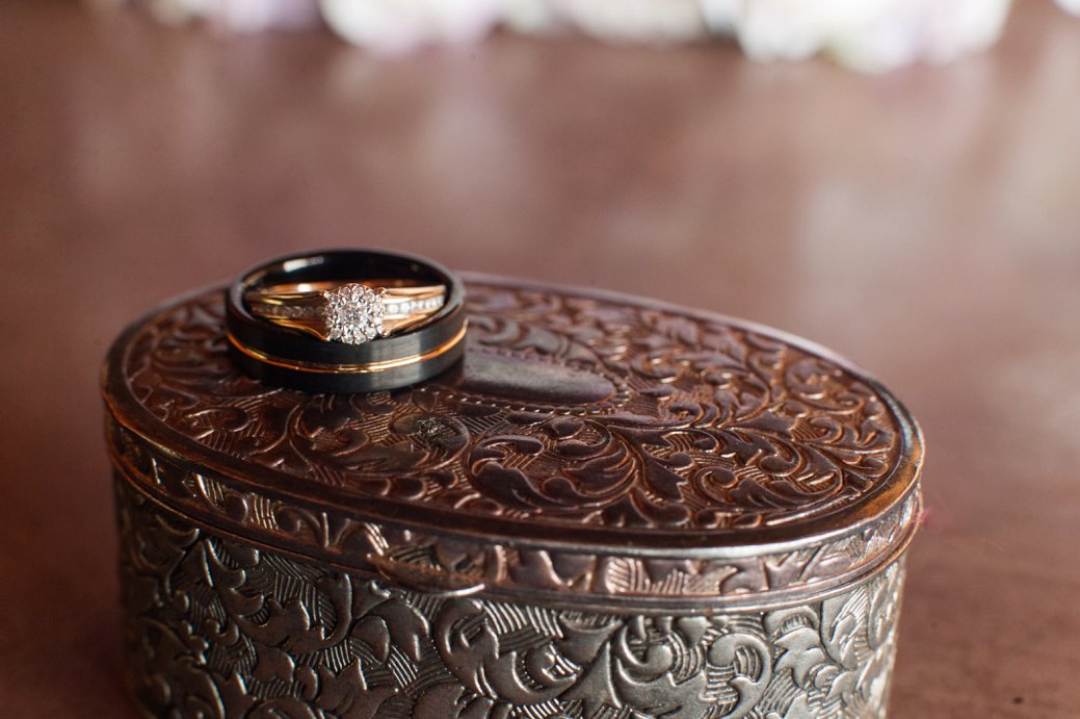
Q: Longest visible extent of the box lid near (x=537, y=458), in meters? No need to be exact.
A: 0.07
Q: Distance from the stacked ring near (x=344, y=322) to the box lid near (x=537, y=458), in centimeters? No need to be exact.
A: 2
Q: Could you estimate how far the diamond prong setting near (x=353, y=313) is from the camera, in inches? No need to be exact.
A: 7
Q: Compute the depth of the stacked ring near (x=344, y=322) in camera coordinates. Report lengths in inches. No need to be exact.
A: 7
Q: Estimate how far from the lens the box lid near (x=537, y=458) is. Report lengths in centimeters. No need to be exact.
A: 16
